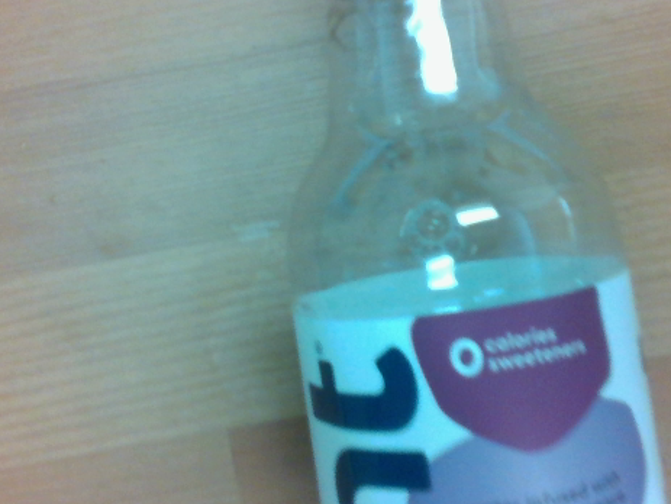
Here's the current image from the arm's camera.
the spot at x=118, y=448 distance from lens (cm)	18.0
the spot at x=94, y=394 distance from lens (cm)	18.0
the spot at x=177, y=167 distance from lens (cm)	17.7
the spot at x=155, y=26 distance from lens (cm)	17.5
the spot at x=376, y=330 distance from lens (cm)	13.5
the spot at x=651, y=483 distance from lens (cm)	14.1
